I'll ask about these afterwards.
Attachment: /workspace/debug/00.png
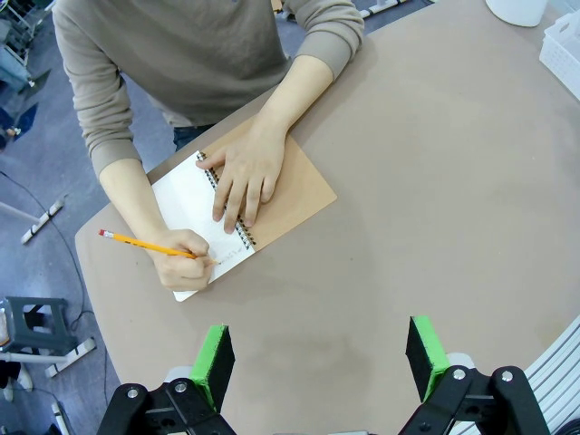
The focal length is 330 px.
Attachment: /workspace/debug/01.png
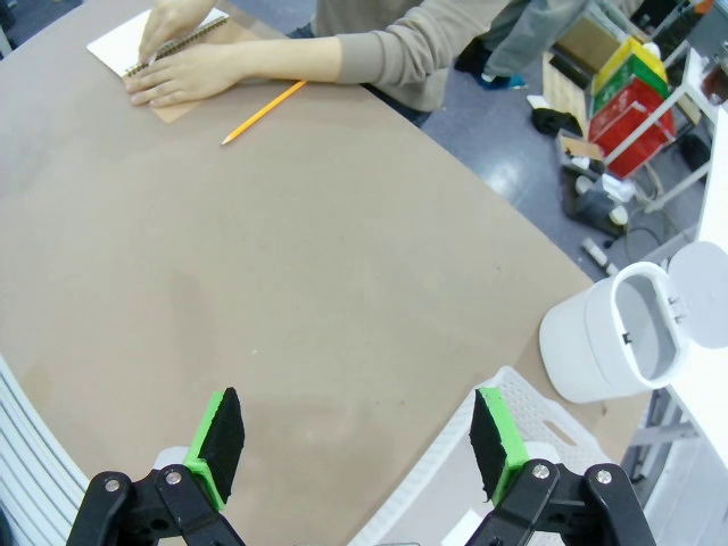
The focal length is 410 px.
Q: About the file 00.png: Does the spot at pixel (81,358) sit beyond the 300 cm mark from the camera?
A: no
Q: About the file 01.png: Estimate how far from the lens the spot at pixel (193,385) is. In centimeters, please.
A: 38.3
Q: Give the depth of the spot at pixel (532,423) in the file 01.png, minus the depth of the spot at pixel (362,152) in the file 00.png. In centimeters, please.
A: -6.5
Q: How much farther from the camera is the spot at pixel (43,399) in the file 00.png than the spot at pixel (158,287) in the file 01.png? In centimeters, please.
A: 106.3
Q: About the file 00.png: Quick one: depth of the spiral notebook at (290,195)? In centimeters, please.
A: 47.5
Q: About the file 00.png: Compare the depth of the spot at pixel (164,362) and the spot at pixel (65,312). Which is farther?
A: spot at pixel (65,312)
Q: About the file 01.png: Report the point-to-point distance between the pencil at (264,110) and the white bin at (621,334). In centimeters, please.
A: 49.5
